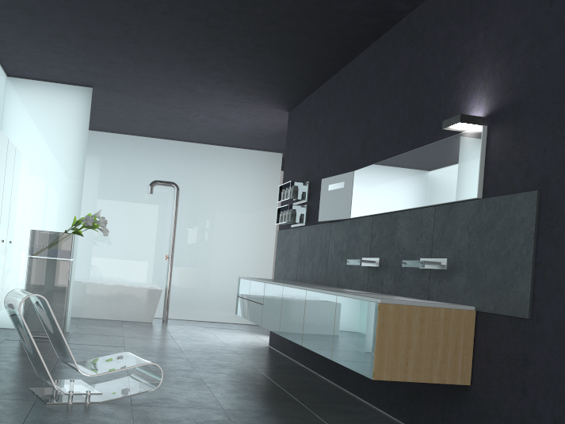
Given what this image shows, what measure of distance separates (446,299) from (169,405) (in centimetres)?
246

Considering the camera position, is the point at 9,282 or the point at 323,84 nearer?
the point at 323,84

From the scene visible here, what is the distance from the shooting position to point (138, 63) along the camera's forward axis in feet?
30.5

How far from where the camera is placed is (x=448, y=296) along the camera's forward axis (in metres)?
5.43

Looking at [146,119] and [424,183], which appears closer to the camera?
[424,183]

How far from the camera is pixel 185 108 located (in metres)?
11.8

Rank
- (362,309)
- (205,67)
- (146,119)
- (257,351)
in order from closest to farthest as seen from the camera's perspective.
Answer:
1. (362,309)
2. (205,67)
3. (257,351)
4. (146,119)

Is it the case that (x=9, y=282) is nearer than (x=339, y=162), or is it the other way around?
(x=339, y=162)

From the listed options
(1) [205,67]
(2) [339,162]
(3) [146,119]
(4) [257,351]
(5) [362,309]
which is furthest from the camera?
(3) [146,119]

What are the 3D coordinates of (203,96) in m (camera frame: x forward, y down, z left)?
(10.85, -1.78, 1.22)

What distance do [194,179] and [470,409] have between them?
420 inches

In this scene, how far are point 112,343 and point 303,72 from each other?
4.53 meters

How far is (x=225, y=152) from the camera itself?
49.6 feet

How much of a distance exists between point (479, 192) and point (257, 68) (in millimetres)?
4683

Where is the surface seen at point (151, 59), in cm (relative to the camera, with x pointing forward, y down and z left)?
(911, -196, 169)

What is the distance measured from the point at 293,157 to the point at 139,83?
256cm

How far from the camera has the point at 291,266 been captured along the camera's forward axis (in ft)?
33.6

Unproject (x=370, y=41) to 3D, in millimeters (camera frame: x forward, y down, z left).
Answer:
(7782, -1850, -953)

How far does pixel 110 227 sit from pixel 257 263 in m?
3.21

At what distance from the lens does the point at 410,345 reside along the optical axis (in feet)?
16.1

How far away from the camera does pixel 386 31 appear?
7.43m

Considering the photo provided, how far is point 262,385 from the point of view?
7320mm

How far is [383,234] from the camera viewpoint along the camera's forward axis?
686cm
